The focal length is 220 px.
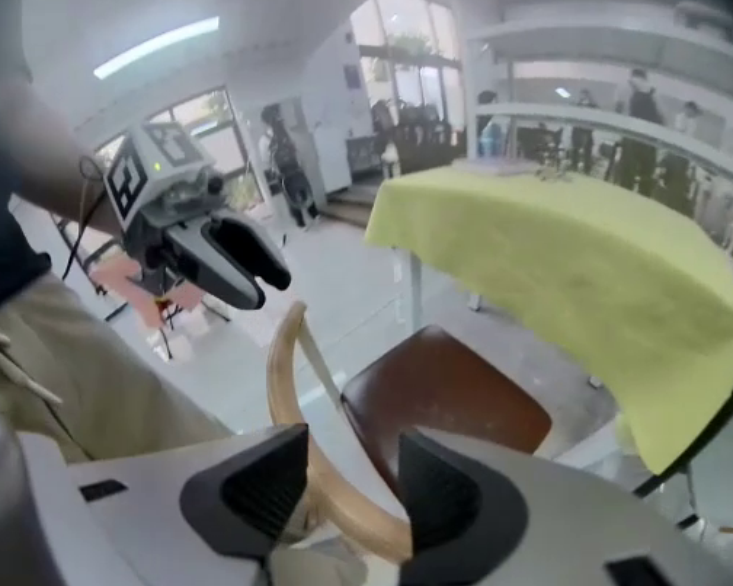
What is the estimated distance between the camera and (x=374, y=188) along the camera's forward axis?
3.38m

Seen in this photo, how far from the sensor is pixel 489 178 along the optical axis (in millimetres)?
486

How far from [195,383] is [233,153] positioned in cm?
368.7

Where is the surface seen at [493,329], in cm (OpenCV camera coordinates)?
(65.9, 17.4, 104.8)

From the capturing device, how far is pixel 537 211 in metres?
0.32

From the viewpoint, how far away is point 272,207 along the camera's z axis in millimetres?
3265

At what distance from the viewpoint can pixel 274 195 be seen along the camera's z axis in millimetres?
3163

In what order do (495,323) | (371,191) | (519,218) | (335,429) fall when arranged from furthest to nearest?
(371,191), (495,323), (335,429), (519,218)

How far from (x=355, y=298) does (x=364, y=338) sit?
37.6 centimetres

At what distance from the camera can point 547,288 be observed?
1.137ft

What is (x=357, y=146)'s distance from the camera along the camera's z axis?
12.198 feet

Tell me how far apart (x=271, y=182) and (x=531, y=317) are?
365.5 cm

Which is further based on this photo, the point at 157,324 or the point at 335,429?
the point at 157,324

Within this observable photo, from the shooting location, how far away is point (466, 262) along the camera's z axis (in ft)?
1.59

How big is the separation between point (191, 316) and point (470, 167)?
7.879 feet

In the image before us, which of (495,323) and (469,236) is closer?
(469,236)

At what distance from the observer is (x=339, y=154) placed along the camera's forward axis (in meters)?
3.36

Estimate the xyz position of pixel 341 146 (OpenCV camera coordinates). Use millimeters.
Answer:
(-383, -2428, 3321)

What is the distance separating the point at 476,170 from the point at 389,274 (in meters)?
1.22

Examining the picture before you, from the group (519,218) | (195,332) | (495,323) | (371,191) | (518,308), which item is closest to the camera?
(519,218)

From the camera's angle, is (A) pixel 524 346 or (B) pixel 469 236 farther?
(A) pixel 524 346

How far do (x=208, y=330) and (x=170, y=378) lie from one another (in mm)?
491

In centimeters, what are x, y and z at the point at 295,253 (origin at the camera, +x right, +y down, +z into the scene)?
(-78.9, -45.5, 240.9)
